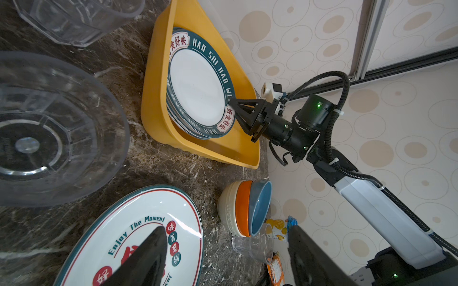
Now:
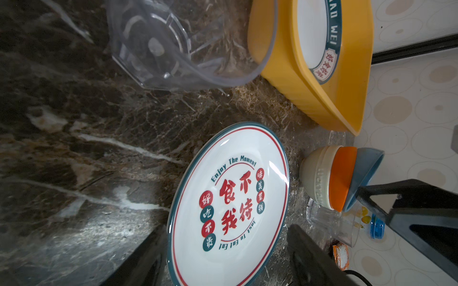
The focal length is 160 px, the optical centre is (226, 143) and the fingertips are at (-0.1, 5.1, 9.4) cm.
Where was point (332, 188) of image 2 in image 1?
[239, 218]
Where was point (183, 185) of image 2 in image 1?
[63, 276]
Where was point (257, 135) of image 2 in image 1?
[159, 194]
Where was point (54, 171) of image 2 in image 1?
out of view
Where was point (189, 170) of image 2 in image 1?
[70, 257]
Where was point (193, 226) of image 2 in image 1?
out of view
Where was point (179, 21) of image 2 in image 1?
[55, 119]
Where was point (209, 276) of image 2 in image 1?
out of view
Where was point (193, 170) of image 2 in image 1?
[77, 255]
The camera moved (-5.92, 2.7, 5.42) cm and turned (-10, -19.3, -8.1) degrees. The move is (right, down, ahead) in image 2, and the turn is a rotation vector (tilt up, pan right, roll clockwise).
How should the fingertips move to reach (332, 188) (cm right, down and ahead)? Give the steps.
Same point in image 1: (239, 218)
Lens distortion: small
With the camera's turn undone = (239, 218) rotated by (10, 19.3, 8.1) degrees = (285, 195)
Parallax in x = 285 - 332 = -47 px
Pixels from centre = 285 - 226 = 59 px
Depth = (focal length × move right - pixels from centre × move ahead) / parallax = (160 × (-5.92) - 59 × 5.42) / (-47) = (-947.2 - 319.78) / (-47) = -1266.98 / (-47) = 27.0 cm
Right of the camera ≈ 17.9 cm
Down from the camera ≈ 7.1 cm
From the fingertips = (right, down, depth) - fingertips = (17.9, 7.1, 27.0) - (-0.1, 5.1, 9.4) = (18.0, 2.0, 17.6) cm
Between the fingers? no
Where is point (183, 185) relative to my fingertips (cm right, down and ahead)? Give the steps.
Same point in image 1: (63, 276)
Lens distortion: small
With the camera's turn undone = (63, 276) rotated by (10, 19.3, 8.1) degrees = (146, 199)
Parallax in x = 146 - 183 = -37 px
Pixels from centre = 146 - 226 = -80 px
Depth = (focal length × move right - pixels from centre × move ahead) / parallax = (160 × (-5.92) - (-80) × 5.42) / (-37) = (-947.2 - (-433.6)) / (-37) = -513.6 / (-37) = 13.9 cm
Right of the camera ≈ -3.8 cm
Down from the camera ≈ 3.5 cm
From the fingertips = (right, down, depth) - fingertips = (-3.8, 3.5, 13.9) - (-0.1, 5.1, 9.4) = (-3.7, -1.6, 4.5) cm
Between the fingers? no
